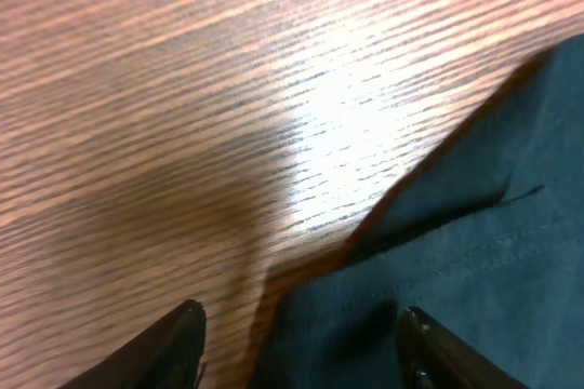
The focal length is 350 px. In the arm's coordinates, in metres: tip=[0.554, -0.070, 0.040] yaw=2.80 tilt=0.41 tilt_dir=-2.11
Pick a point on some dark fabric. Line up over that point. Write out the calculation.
Dark fabric: at (525, 273)
Where the gripper would land: (292, 273)
Gap right in the image ≈ 0.091 m
Gap up in the image ≈ 0.001 m
Image right, in the arm's axes = (cos(yaw), sin(yaw)) = (cos(2.80), sin(2.80)) = (-0.942, 0.335)
Image up, in the arm's axes = (-sin(yaw), cos(yaw)) = (-0.335, -0.942)
Move = gap right × image right + gap up × image up = 0.091 × (-0.942, 0.335) + 0.001 × (-0.335, -0.942) = (-0.086, 0.030) m
Target = tip + move = (0.554, -0.070) + (-0.086, 0.030) = (0.468, -0.040) m
Distance to move = √((-0.086)² + 0.030²) = 0.091 m
Lined up already (within 0.02 m)? 0.091 ≥ 0.02, so no
